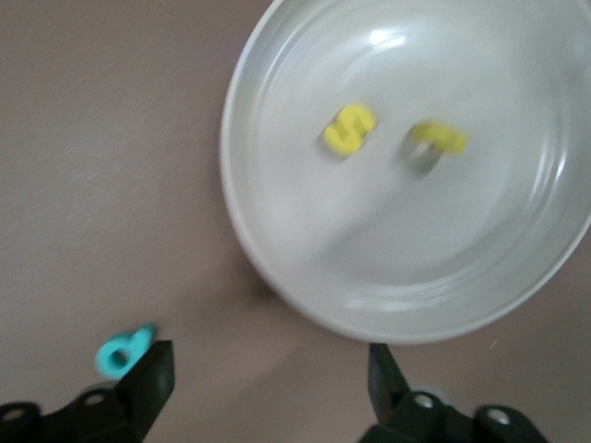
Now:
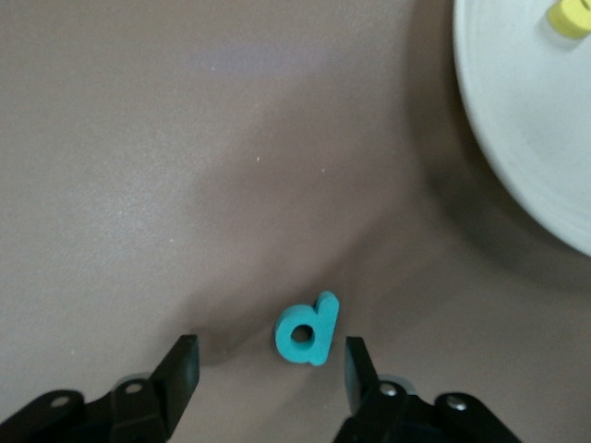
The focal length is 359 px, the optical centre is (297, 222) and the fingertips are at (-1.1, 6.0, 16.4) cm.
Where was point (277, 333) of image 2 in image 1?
[96, 357]
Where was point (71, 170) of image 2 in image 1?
out of view
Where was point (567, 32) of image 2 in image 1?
[334, 153]
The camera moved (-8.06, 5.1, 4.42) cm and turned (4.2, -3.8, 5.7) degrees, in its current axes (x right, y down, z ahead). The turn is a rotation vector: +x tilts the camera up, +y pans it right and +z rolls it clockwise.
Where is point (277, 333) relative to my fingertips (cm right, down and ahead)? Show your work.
In image 1: (96, 357)
Lens distortion: small
Corrected for the turn = (96, 357) rotated by (-4.2, 3.8, -5.7) degrees = (136, 401)
Shift in x = 136 - 277 = -141 px
Pixels from centre = 136 - 297 = -161 px
Depth = (focal length · move right - pixels from centre · move ahead) / shift = (359 · (-8.06) - (-161) · 4.42) / (-141) = (-2893.54 - (-711.62)) / (-141) = -2181.92 / (-141) = 15.5 cm
Right of the camera = (x - centre x) · depth / focal length = (277 - 297) · 15.5 / 359 = -0.9 cm
Down from the camera = (y - centre y) · depth / focal length = (333 - 222) · 15.5 / 359 = 4.8 cm
From the fingertips = (right, down, depth) - fingertips = (-0.9, 4.8, 15.5) - (-1.1, 6.0, 16.4) = (0.2, -1.2, -0.9) cm
Is that point where the fingertips would close? maybe
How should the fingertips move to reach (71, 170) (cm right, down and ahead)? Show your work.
In image 1: out of view, so can't triangulate
Depth ≈ 14.9 cm
Right of the camera = (x - centre x) · depth / focal length = (71 - 297) · 14.9 / 359 = -9.4 cm
Down from the camera = (y - centre y) · depth / focal length = (170 - 222) · 14.9 / 359 = -2.2 cm
From the fingertips = (right, down, depth) - fingertips = (-9.4, -2.2, 14.9) - (-1.1, 6.0, 16.4) = (-8.3, -8.2, -1.5) cm
Is that point where the fingertips would close? no
